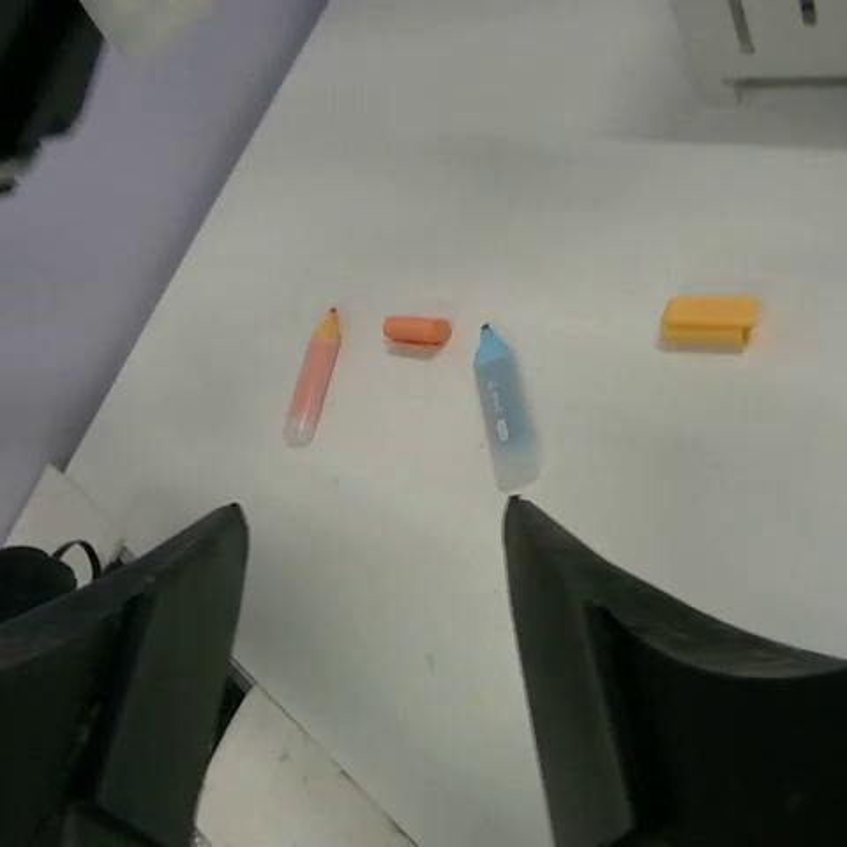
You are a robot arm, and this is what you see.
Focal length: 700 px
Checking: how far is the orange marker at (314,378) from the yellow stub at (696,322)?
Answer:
254 millimetres
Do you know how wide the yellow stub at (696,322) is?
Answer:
23 millimetres
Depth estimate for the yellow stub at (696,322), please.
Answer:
327 millimetres
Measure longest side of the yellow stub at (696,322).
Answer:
42 millimetres
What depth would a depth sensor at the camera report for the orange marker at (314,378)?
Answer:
485 millimetres
